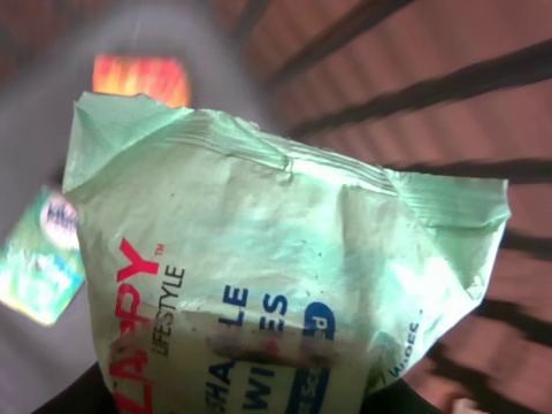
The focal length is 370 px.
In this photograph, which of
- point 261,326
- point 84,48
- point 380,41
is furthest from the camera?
point 84,48

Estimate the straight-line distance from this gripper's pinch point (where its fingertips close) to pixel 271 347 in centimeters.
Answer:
4.0

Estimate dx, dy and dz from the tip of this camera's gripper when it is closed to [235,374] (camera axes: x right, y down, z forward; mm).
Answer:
(3, -8, -37)

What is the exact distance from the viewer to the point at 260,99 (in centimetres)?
25.5

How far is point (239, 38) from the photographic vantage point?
225 mm

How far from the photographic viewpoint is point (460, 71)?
121mm

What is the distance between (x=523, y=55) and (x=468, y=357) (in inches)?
4.85

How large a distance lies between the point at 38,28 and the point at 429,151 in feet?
0.69

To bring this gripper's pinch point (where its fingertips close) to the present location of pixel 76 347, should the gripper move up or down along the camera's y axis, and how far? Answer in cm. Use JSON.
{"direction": "down", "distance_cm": 6.6}

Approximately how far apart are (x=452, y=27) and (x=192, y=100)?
0.17 metres

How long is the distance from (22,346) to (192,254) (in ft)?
0.85

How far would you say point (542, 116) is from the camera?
4.34 inches

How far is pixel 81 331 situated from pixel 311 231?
0.818ft

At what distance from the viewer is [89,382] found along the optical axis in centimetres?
6.0

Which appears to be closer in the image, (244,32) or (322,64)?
(322,64)

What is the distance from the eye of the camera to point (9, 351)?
24.0 centimetres

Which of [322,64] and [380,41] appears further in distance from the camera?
[322,64]

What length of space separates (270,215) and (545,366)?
0.14 meters

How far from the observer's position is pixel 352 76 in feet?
0.54

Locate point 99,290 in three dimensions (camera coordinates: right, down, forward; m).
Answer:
(-0.030, 0.014, 0.061)

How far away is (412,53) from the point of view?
131 millimetres

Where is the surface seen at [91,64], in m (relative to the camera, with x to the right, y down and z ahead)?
(-0.117, -0.090, 0.226)

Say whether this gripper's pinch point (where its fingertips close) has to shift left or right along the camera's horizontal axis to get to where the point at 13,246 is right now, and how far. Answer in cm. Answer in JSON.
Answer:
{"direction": "left", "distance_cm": 14.8}

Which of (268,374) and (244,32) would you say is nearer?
(268,374)

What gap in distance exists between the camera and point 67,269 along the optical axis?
0.22 metres

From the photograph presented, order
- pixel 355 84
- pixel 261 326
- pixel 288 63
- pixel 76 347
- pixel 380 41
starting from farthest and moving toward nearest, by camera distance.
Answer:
1. pixel 76 347
2. pixel 288 63
3. pixel 355 84
4. pixel 380 41
5. pixel 261 326

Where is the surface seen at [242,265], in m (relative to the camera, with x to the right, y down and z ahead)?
(-0.006, 0.009, 0.060)
